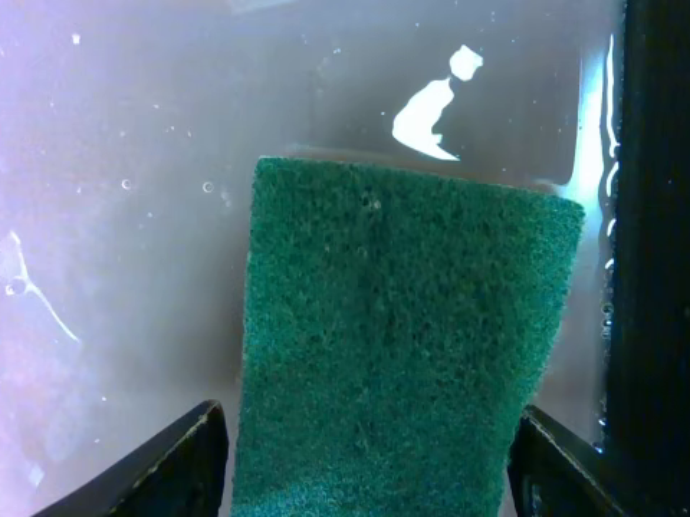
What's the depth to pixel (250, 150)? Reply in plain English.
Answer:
Somewhere near 10.4 centimeters.
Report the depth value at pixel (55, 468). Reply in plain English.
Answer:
Pixel (55, 468) sits about 12.1 centimeters away.
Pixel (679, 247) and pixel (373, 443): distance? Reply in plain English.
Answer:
The distance is about 6.6 centimeters.
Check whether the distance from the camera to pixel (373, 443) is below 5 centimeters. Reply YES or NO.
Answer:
NO
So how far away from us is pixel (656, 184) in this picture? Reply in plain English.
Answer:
Maybe 8.8 centimeters.
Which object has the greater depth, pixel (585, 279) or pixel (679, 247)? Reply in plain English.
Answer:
Probably pixel (585, 279).
